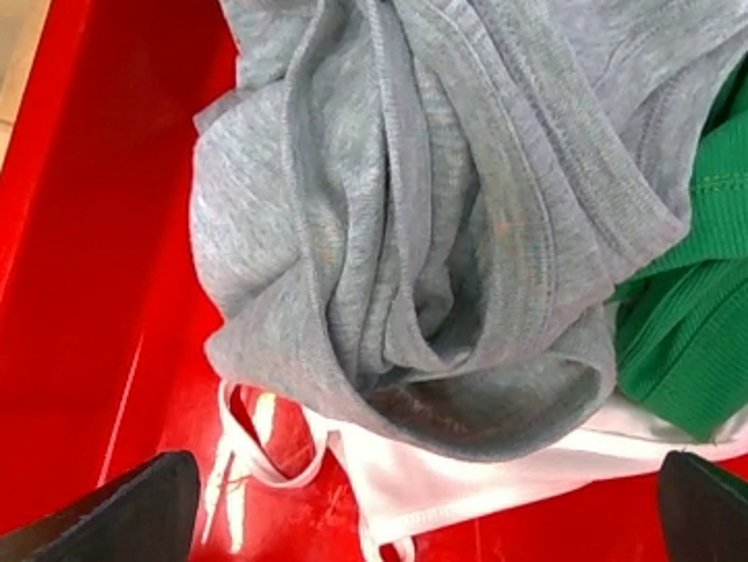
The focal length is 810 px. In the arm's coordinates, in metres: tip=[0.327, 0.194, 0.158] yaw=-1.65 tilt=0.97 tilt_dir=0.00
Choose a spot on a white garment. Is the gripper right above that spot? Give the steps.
White garment: pixel (415, 492)
Going straight down, the gripper lands at: (456, 466)
Error right in the image ≈ -0.020 m
Error up in the image ≈ -0.011 m
Image right, in the arm's axes = (cos(yaw), sin(yaw)) = (cos(-1.65), sin(-1.65)) = (-0.079, -0.997)
Image up, in the arm's axes = (-sin(yaw), cos(yaw)) = (0.997, -0.079)
Move = error right × image right + error up × image up = -0.020 × (-0.079, -0.997) + (-0.011) × (0.997, -0.079) = (-0.009, 0.021) m
Goal = tip + move = (0.327, 0.194) + (-0.009, 0.021) = (0.318, 0.215) m
Distance to move = √((-0.009)² + 0.021²) = 0.023 m
Lined up (within 0.02 m)? 0.023 ≥ 0.02, so no
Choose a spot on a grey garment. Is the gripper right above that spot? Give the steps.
Grey garment: pixel (490, 48)
Going straight down, the gripper lands at: (456, 466)
Error right in the image ≈ 0.013 m
Error up in the image ≈ 0.082 m
Image right, in the arm's axes = (cos(yaw), sin(yaw)) = (cos(-1.65), sin(-1.65)) = (-0.079, -0.997)
Image up, in the arm's axes = (-sin(yaw), cos(yaw)) = (0.997, -0.079)
Move = error right × image right + error up × image up = 0.013 × (-0.079, -0.997) + 0.082 × (0.997, -0.079) = (0.081, -0.019) m
Goal = tip + move = (0.327, 0.194) + (0.081, -0.019) = (0.408, 0.175) m
Distance to move = √(0.081² + (-0.019)²) = 0.083 m
Lined up (within 0.02 m)? 0.083 ≥ 0.02, so no
